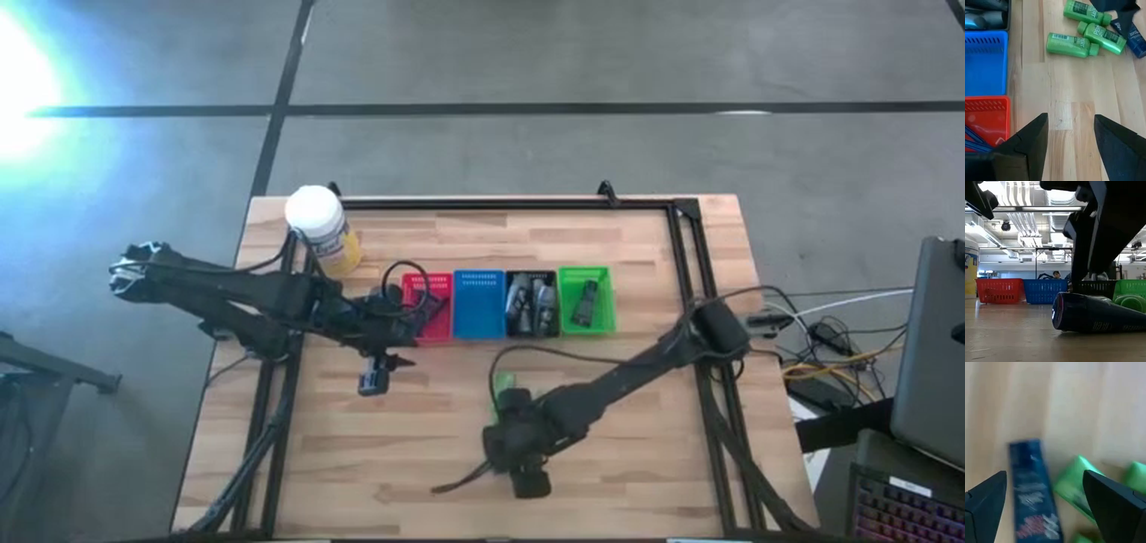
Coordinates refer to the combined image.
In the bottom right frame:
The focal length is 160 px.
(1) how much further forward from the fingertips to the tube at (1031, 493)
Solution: 1.8 centimeters from the fingertips.
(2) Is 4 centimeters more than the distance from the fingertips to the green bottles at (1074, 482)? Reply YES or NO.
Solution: YES
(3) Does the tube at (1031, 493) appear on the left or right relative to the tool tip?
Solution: Looks like left.
